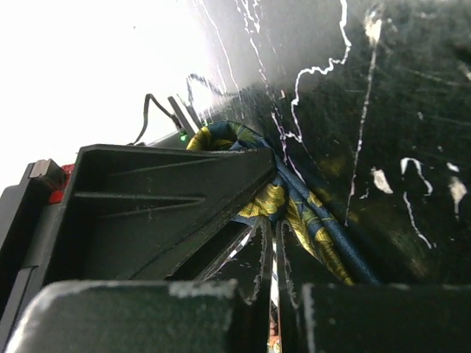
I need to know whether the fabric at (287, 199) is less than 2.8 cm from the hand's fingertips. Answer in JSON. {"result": true}
